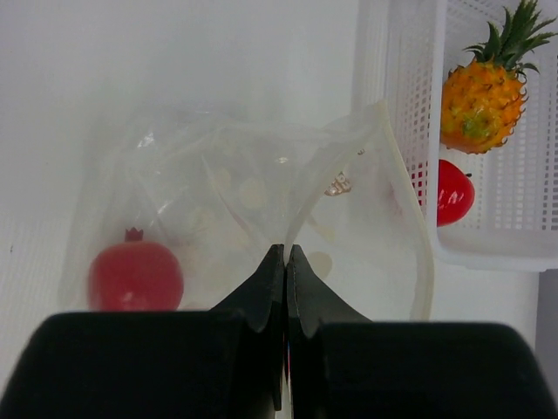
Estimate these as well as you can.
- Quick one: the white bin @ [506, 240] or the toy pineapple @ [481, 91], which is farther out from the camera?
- My answer is the white bin.
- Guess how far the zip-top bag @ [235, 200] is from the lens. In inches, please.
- Looks like 14.3 in.
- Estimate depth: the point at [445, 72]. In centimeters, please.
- Around 48.2 cm.
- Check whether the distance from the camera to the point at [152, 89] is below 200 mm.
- no
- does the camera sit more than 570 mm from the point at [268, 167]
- no
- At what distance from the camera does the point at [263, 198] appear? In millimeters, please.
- I'd estimate 375 mm.
